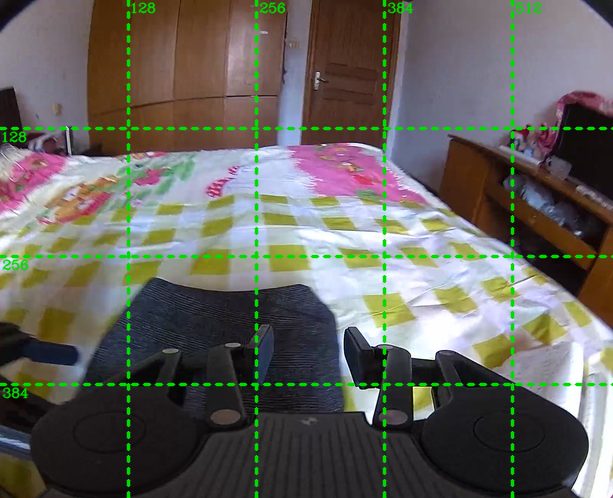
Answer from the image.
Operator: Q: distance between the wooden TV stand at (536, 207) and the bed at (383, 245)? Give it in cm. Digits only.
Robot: 75.3
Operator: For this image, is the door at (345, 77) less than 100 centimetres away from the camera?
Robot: No.
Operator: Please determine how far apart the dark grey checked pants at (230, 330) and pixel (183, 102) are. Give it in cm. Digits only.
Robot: 219.2
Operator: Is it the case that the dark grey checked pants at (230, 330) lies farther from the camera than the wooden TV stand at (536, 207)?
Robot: No.
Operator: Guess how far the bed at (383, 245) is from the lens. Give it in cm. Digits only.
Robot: 47.5
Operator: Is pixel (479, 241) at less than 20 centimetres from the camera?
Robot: No.
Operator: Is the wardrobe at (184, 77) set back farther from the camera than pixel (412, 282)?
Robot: Yes.
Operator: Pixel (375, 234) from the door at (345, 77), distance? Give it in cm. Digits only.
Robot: 252.3
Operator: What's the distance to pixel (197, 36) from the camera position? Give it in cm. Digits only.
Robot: 149.3
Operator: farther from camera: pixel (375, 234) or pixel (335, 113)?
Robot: pixel (335, 113)
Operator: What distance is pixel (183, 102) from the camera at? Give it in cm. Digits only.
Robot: 177.1
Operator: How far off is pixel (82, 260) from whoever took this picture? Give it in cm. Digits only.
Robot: 37.7
